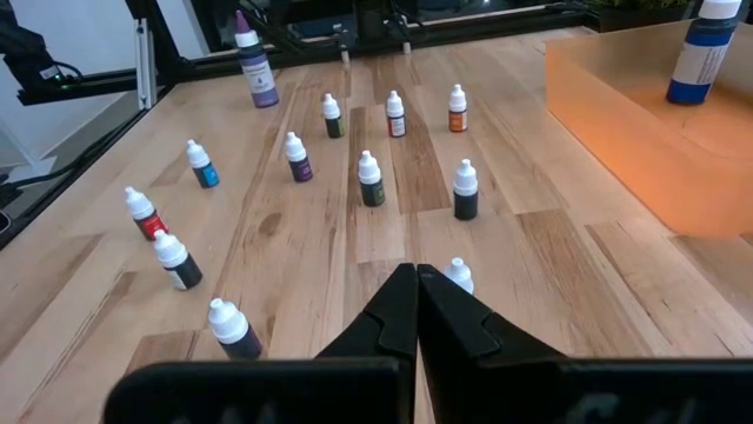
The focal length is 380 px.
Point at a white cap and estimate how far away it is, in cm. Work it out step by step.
Pixel: (228, 323)
Endpoints: (211, 300), (239, 338)
Size in the image = sqrt((239 - 211)^2 + (338 - 300)^2) = 47 px
Real size ≈ 2.5 cm
Distance = focal length * real size / size in the image = 380 * 2.5 / 47 = 20.2 cm
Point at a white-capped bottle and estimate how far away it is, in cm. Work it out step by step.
Pixel: (179, 264)
Endpoints: (158, 230), (192, 286)
Size in the image = sqrt((192 - 158)^2 + (286 - 230)^2) = 66 px
Real size ≈ 4.6 cm
Distance = focal length * real size / size in the image = 380 * 4.6 / 66 = 26.5 cm
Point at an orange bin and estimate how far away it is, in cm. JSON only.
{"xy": [675, 148], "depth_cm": 23.6}
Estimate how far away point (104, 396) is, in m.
0.217
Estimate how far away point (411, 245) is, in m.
0.284
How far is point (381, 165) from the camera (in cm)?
37.9
